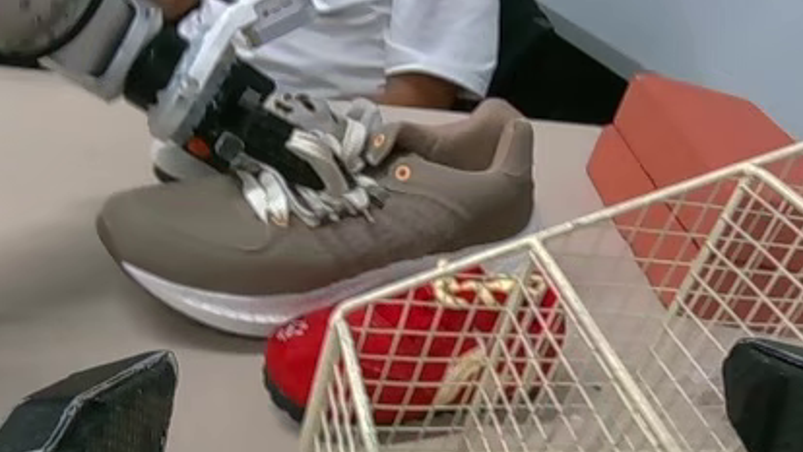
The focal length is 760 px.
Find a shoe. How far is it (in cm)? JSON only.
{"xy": [243, 249], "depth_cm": 37.0}
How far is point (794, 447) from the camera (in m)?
0.084
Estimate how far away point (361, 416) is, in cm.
22.5
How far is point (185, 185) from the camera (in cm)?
39.7
